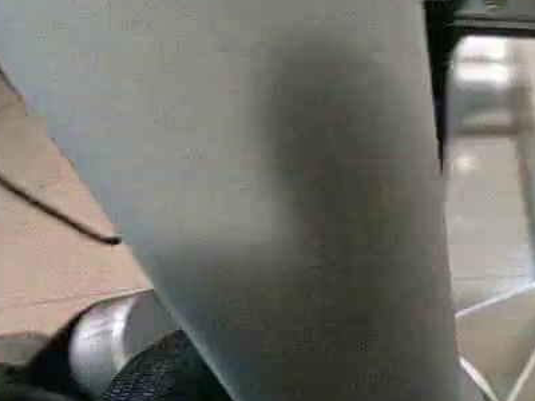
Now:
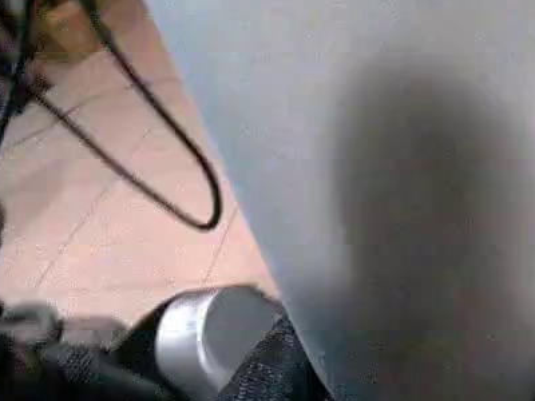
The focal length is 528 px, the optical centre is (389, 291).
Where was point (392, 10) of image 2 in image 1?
out of view
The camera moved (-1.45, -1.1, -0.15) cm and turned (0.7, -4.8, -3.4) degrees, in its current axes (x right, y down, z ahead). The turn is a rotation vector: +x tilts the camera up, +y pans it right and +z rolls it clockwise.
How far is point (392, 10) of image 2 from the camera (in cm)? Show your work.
Same point in image 1: out of view, so can't triangulate
Estimated depth ≈ 4.7 cm
